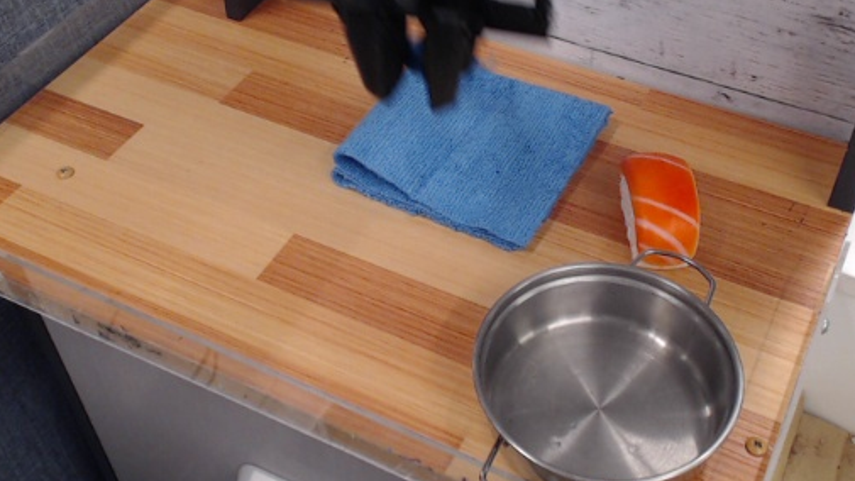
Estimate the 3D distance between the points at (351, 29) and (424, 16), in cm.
2.7
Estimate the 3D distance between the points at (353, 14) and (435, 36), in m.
0.032
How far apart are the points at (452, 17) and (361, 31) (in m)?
0.037
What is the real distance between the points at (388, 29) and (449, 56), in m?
0.029
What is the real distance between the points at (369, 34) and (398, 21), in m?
0.023
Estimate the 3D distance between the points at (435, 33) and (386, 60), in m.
0.033
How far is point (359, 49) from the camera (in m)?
0.386
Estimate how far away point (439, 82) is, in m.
0.386
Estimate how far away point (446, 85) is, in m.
0.387
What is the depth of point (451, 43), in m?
0.369
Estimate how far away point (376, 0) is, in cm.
37.3
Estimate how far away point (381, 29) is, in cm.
38.0
